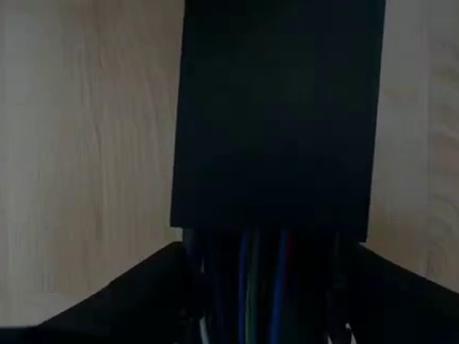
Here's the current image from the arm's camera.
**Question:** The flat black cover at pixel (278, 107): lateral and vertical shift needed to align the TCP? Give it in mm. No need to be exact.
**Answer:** 2 millimeters to the right, 46 millimeters up.

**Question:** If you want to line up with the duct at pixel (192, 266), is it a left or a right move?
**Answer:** Left.

